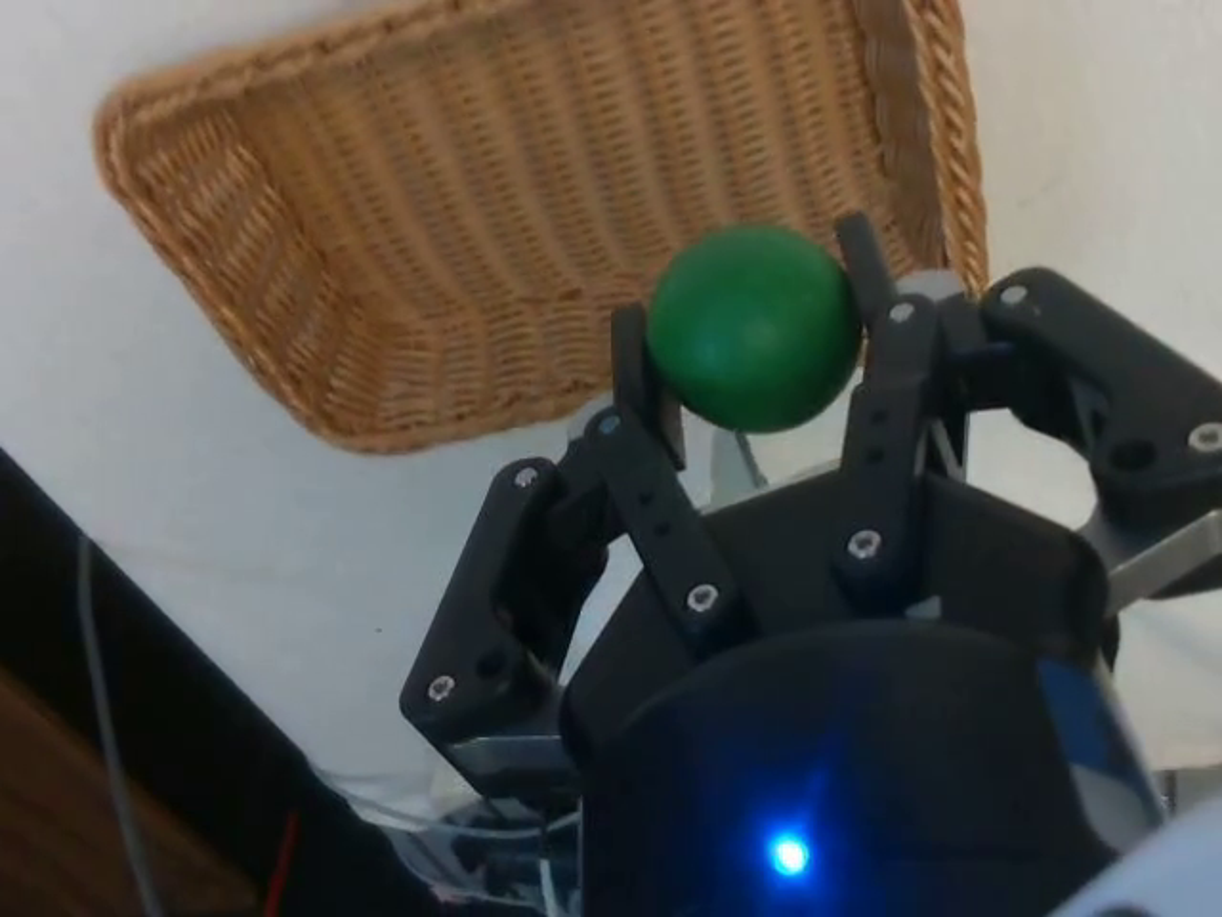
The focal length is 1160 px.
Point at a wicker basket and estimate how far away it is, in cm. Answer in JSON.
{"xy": [409, 201], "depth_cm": 47.6}
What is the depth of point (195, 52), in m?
0.453
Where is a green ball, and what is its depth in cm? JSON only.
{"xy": [753, 335], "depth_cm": 19.0}
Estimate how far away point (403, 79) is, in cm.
44.0
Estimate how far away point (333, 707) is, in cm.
79.0
